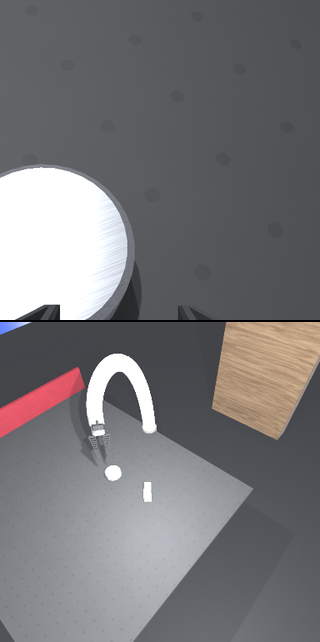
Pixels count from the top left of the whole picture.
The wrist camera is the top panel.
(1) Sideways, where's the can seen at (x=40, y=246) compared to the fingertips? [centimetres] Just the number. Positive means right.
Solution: -3.5
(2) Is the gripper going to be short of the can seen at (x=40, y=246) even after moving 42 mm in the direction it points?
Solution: Yes.
